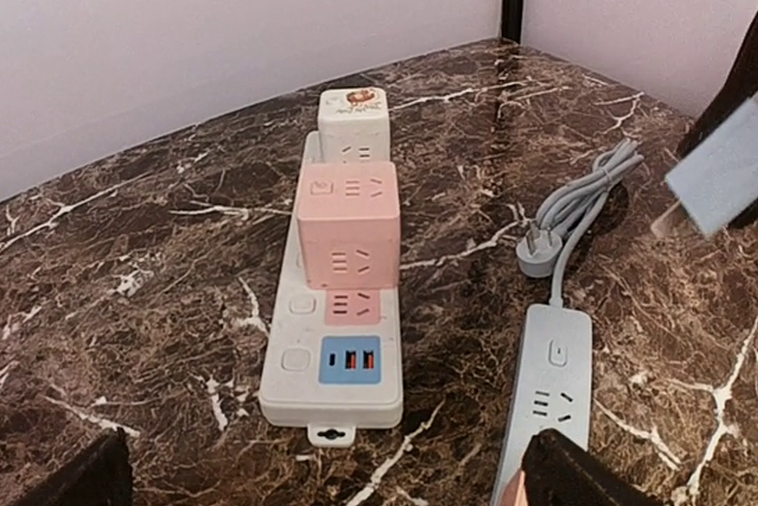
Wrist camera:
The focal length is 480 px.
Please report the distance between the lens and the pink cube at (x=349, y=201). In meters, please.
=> 0.280
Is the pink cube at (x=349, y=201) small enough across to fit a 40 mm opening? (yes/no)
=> No
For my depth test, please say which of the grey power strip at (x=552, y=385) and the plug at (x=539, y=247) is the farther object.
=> plug
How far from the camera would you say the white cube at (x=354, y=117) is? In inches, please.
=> 14.5
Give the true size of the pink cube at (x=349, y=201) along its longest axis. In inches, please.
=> 3.1
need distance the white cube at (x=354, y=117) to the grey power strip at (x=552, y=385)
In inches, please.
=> 9.4
